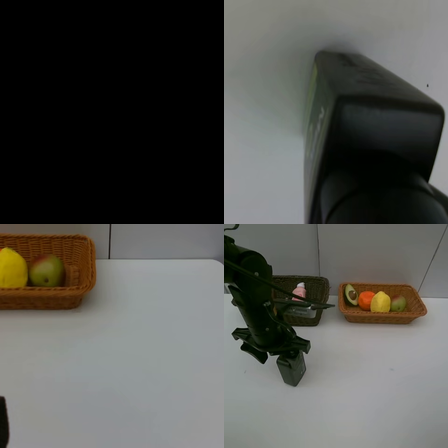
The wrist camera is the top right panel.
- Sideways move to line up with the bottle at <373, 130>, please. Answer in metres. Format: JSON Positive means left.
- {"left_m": -0.019}
